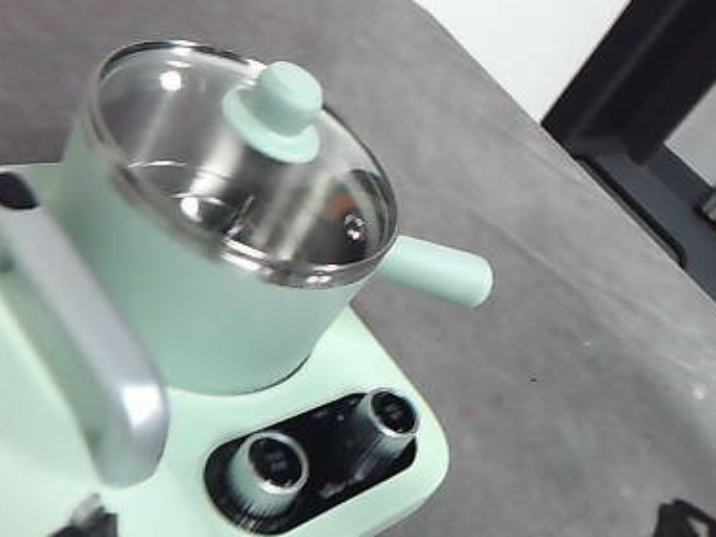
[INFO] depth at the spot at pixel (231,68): 465 millimeters.
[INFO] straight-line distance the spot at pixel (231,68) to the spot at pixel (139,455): 227 millimeters.
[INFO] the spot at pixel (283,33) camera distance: 878 millimeters.
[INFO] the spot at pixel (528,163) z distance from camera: 960 millimeters.
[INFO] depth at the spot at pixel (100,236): 380 millimeters.
